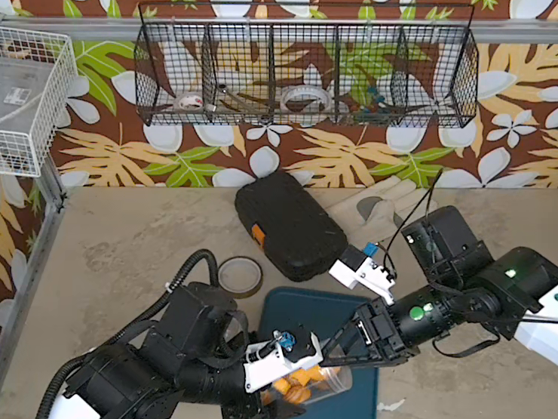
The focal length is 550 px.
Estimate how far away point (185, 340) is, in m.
0.534
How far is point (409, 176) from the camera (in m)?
1.242
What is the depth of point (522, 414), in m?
0.921
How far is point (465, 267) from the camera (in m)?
0.586
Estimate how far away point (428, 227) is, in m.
0.594
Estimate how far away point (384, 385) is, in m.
0.946
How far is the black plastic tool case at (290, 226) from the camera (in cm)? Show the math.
Physical span ≈ 17.4 cm
Edges: (258, 252), (322, 200)
Span in the image = √((322 - 258)² + (252 - 200)²) = 82 px
Depth = focal length · physical span / span in the image = 550 · 17.4 / 82 = 116.7 cm
